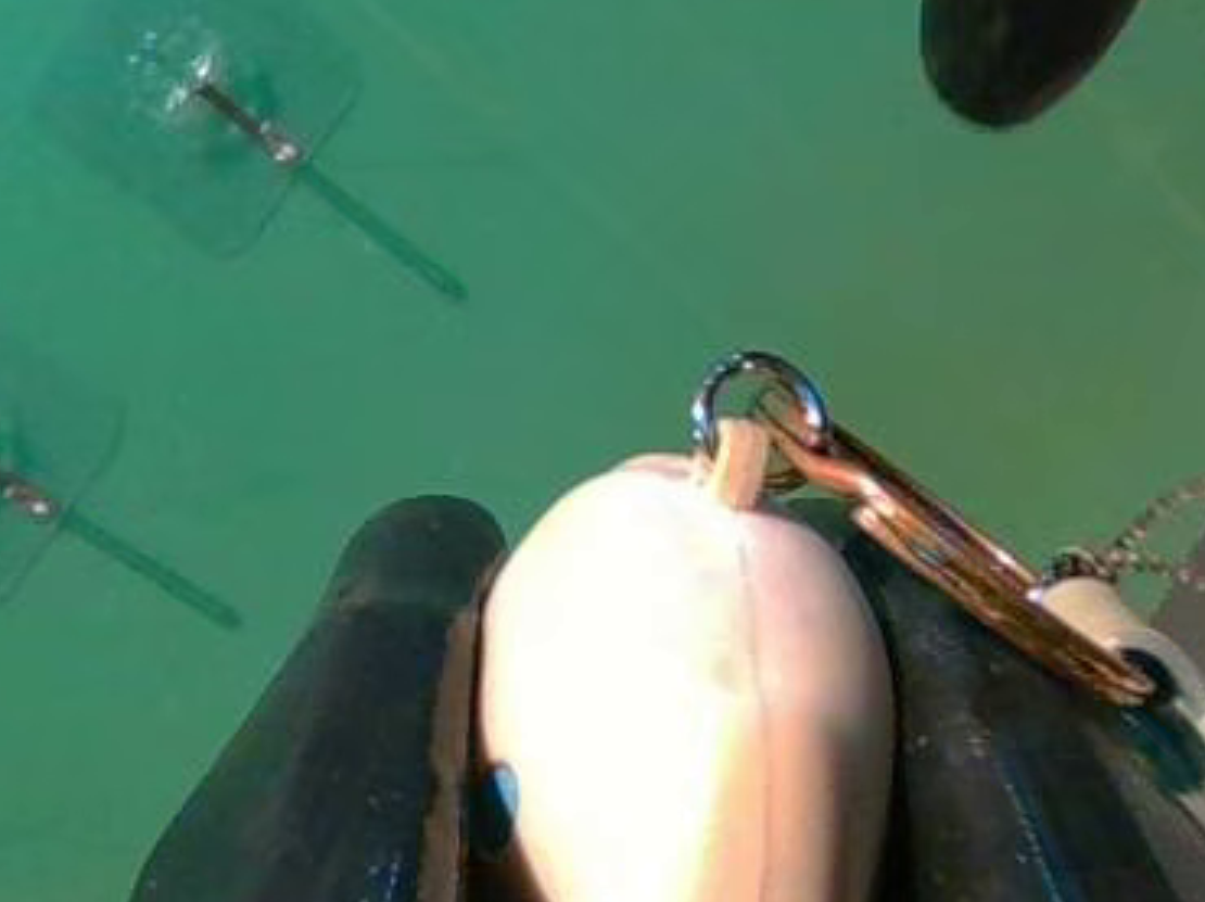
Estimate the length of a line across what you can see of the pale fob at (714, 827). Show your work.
True span ≈ 1.9 cm
Opposite edges: (512, 827), (880, 827)
Span in pixels = 880 - 512 = 368 px
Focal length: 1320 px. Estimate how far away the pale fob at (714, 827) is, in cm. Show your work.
Distance = focal length * true span / span in pixels = 1320 * 1.9 / 368 = 6.8 cm
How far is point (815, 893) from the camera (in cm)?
6.4
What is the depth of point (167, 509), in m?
0.30
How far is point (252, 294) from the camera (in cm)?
30.0
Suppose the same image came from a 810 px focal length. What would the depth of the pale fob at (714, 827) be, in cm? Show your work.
Distance = focal length * true span / span in pixels = 810 * 1.9 / 368 = 4.2 cm
